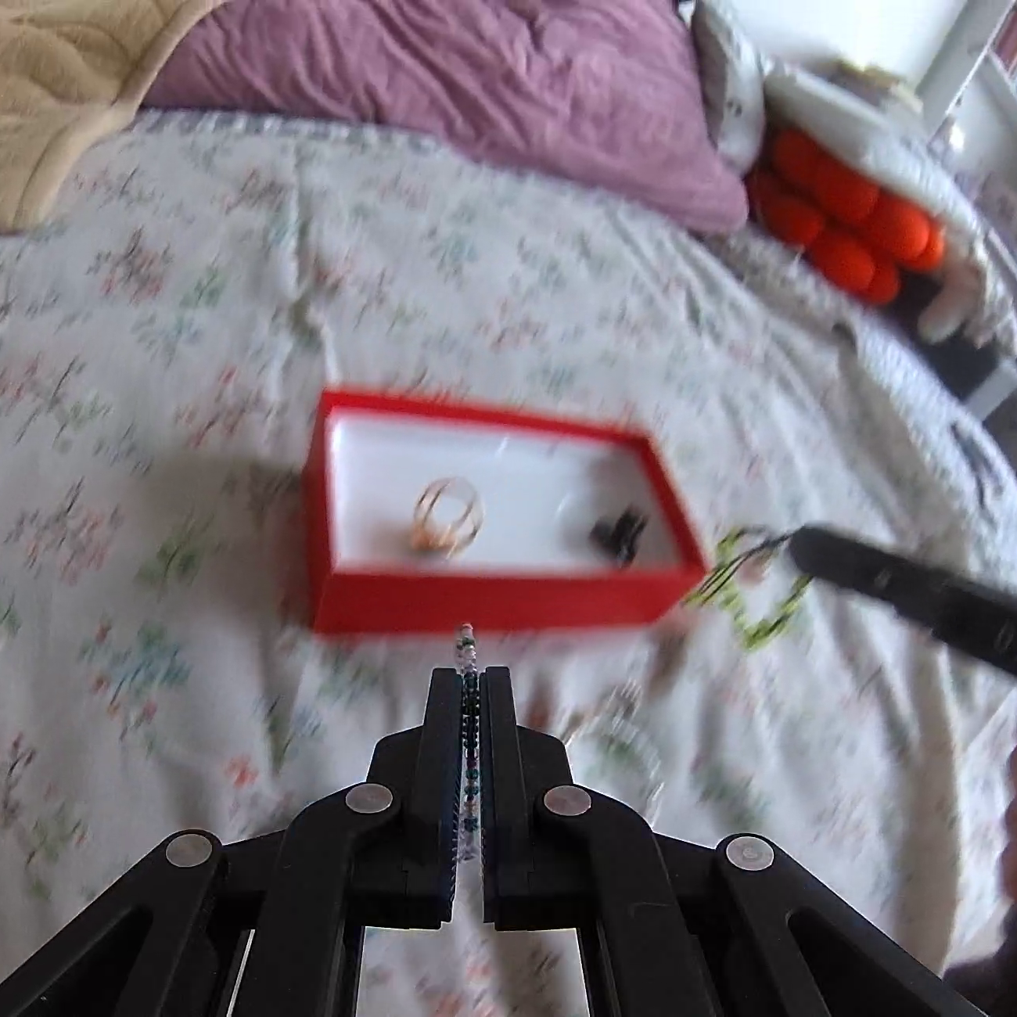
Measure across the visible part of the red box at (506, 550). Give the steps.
Real size: about 10.7 cm
Edges: (505, 408), (507, 633)
Size in pixels = sqrt((507 - 505)^2 + (633 - 408)^2) = 225 px
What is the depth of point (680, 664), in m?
0.286
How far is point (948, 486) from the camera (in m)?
0.454
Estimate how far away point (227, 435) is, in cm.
26.3
